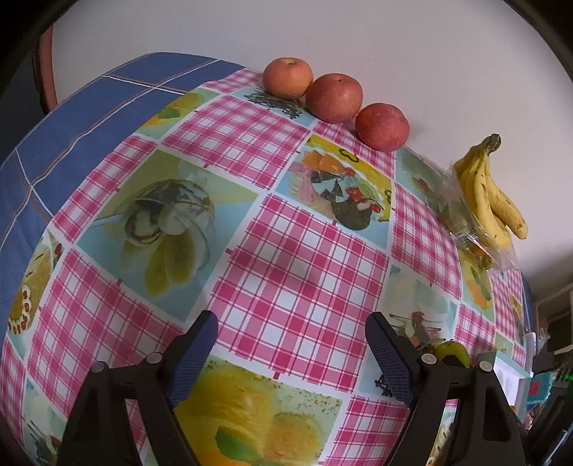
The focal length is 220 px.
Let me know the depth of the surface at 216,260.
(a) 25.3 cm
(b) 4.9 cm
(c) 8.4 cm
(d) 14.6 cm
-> d
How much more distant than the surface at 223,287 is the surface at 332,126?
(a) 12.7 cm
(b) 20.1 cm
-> a
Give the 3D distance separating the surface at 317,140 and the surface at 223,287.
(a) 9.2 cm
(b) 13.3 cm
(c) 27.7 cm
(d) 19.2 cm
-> d
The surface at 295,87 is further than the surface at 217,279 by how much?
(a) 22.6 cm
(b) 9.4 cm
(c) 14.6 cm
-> b
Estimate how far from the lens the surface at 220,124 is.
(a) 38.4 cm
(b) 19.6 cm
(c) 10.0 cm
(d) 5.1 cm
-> b
